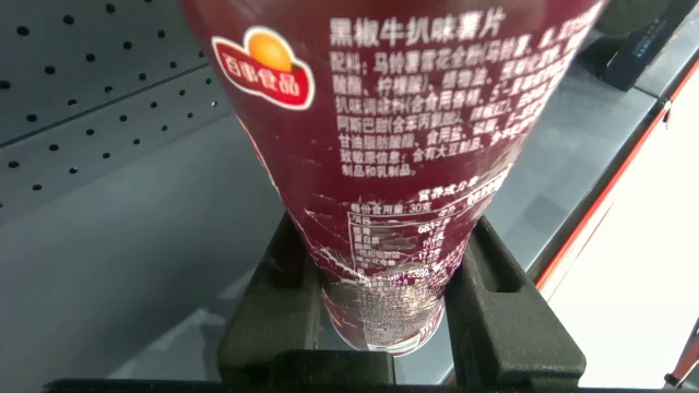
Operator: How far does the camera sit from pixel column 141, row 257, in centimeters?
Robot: about 22.4 cm
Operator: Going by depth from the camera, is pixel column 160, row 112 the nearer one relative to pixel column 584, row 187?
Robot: yes
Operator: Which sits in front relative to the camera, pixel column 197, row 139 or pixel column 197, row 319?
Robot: pixel column 197, row 319
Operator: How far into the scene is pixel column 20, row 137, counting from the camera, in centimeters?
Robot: about 22.3 cm
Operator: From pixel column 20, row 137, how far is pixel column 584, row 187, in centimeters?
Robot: about 43.7 cm
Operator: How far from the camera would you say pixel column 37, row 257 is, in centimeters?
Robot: about 21.3 cm
